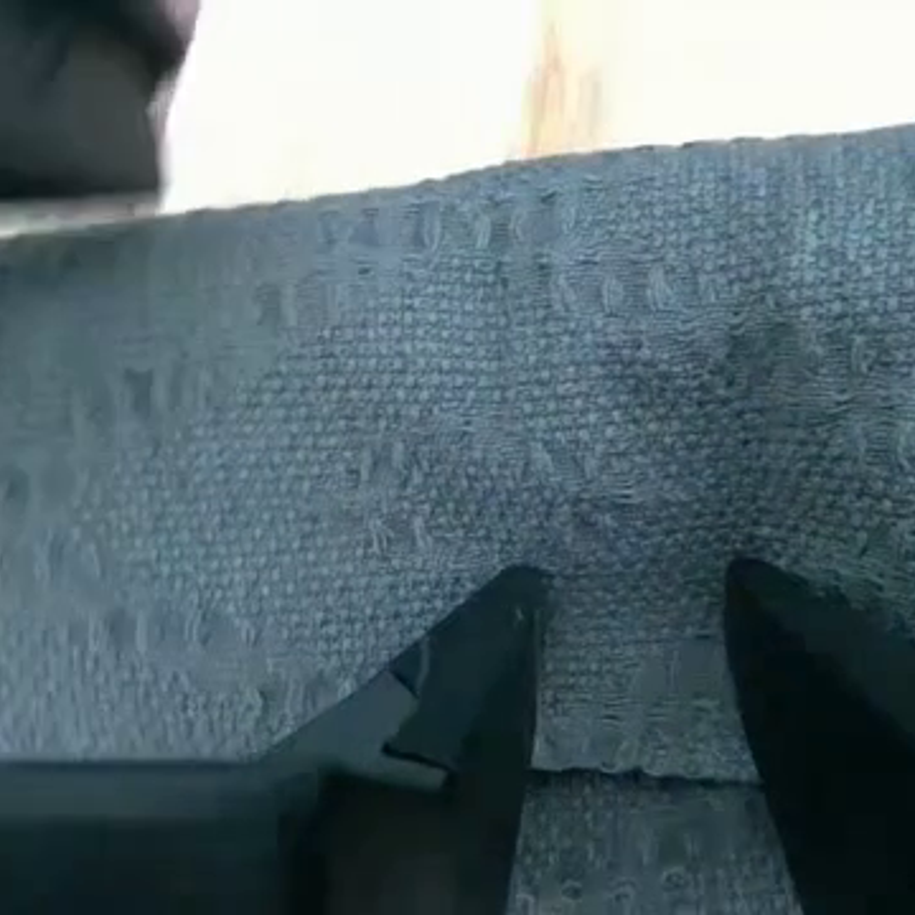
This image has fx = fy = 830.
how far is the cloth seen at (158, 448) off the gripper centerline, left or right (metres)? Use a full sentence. For the fingers to line up with the cloth seen at (158, 448), the hand should shift 0.071m left.
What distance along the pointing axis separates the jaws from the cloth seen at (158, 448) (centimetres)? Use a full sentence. Along the tool axis, the cloth seen at (158, 448) sits beyond the tool tip by 1.8cm.
